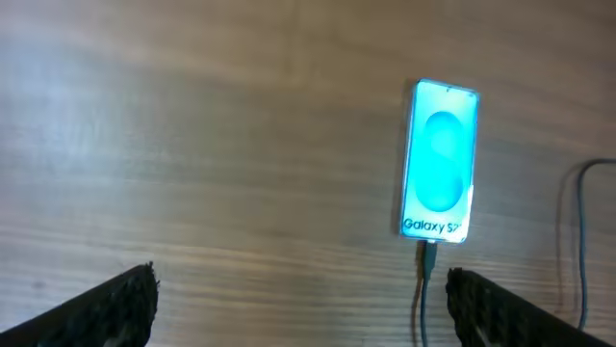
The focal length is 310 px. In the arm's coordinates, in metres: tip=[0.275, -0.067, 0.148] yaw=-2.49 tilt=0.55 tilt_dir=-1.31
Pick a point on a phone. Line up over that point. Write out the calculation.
Phone: at (441, 135)
Spot straight below the gripper: (260, 225)
Error right in the picture ≈ 0.165 m
Error up in the picture ≈ 0.081 m
Picture right, in the arm's axes = (cos(yaw), sin(yaw)) = (cos(-2.49), sin(-2.49)) = (-0.795, -0.606)
Picture up, in the arm's axes = (-sin(yaw), cos(yaw)) = (0.606, -0.795)
Move = error right · picture right + error up · picture up = 0.165 · (-0.795, -0.606) + 0.081 · (0.606, -0.795) = (-0.082, -0.164) m
Goal = tip + move = (0.275, -0.067) + (-0.082, -0.164) = (0.193, -0.231) m
Distance to move = √((-0.082)² + (-0.164)²) = 0.183 m
Lined up before the move (within 0.02 m)? 0.183 ≥ 0.02, so no
